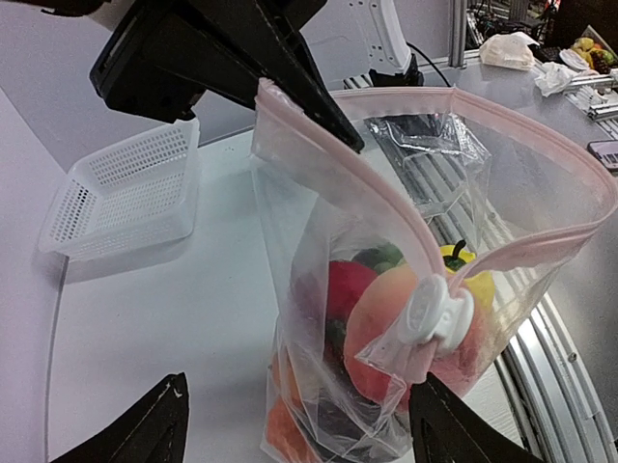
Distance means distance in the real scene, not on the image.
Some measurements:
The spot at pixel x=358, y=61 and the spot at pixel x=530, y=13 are 271.5 centimetres apart.
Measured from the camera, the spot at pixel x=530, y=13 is 195.9 centimetres away.
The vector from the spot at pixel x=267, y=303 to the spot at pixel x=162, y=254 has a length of 22.8 centimetres.
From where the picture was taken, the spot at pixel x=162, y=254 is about 55.1 centimetres away.
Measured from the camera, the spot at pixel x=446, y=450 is 6.8 centimetres away.
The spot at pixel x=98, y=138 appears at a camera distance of 67.3 centimetres.
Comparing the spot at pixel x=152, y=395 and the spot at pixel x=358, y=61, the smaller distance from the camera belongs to the spot at pixel x=152, y=395.
